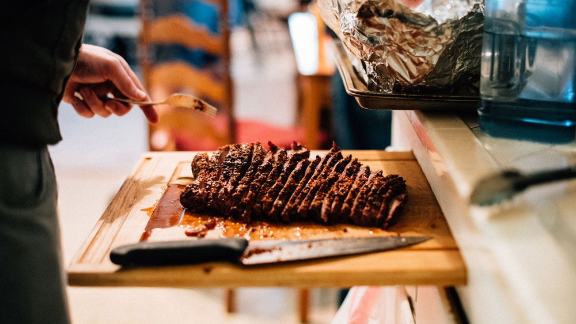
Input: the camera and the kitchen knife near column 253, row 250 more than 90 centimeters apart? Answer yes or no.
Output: no
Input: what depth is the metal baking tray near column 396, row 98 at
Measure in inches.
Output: 30.7 inches
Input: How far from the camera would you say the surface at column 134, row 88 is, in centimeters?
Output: 86.2 centimeters
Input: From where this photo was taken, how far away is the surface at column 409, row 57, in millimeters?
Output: 757 millimeters
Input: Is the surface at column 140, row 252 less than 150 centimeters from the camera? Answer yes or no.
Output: yes
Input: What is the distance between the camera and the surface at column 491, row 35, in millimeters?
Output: 690 millimeters
